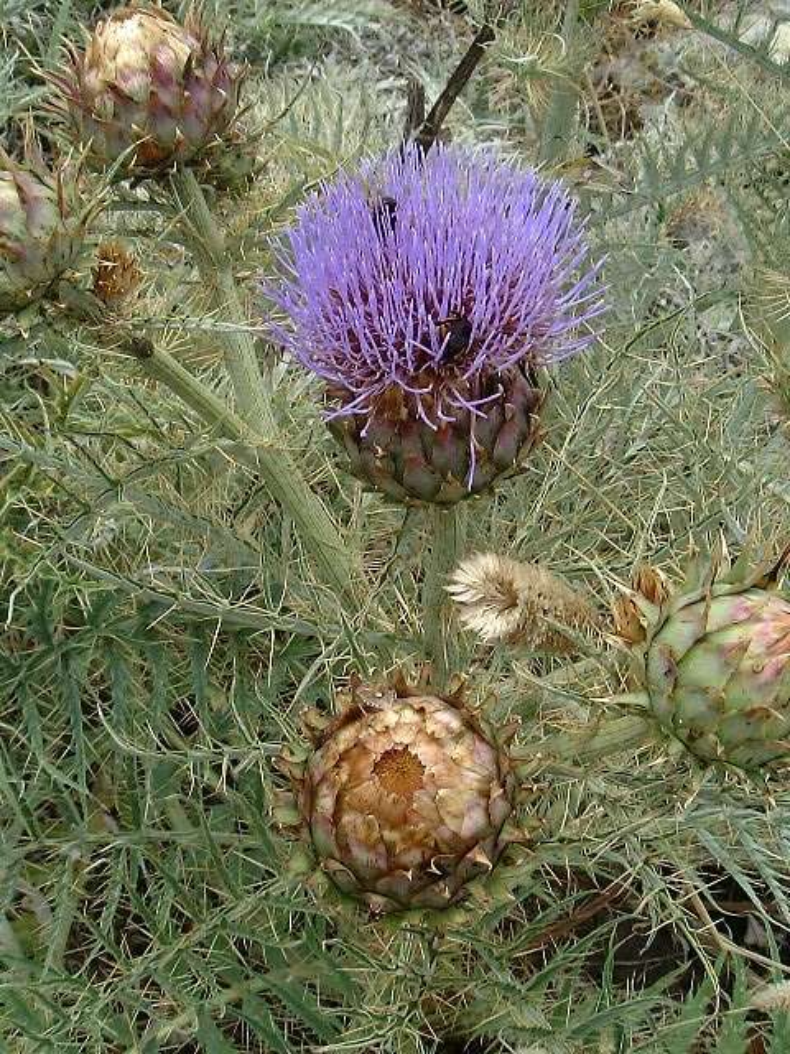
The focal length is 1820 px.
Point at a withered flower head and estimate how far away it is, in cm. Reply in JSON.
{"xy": [405, 797], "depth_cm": 38.0}
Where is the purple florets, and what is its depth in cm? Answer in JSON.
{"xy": [433, 280], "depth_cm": 43.3}
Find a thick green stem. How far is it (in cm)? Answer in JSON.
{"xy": [250, 394], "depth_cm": 46.5}
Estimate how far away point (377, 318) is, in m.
0.429
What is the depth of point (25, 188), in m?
0.400
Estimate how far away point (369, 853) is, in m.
0.379
